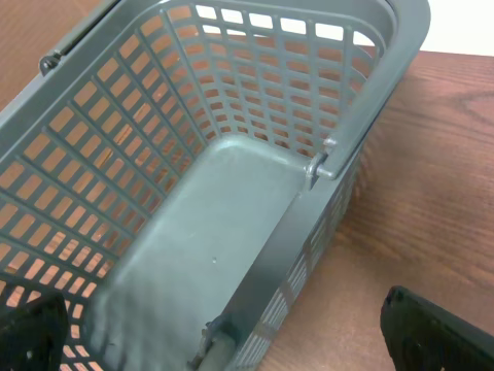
Q1. Is the grey basket at (143, 195) beyond where the jaws end up after a 20 centimetres advance along their pointing direction? Yes or no?
A1. yes

Q2. how much left or right till im lined up with the grey basket at (143, 195)
(in cm) A rough figure will do. Use signs: + is right.
A2. -11

